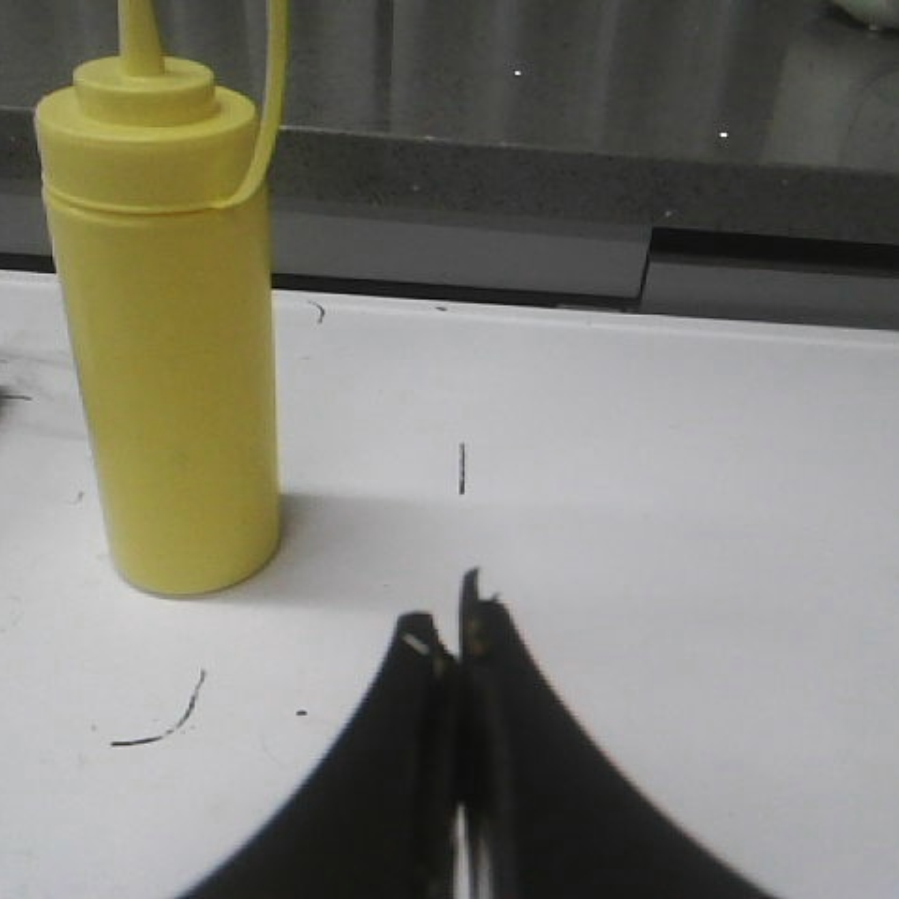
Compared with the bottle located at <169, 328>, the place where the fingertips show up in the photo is lower.
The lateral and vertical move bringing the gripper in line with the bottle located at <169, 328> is 8.2 centimeters left and 0.4 centimeters up.
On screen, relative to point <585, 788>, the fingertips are higher.
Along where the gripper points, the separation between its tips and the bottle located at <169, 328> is 16.1 centimeters.
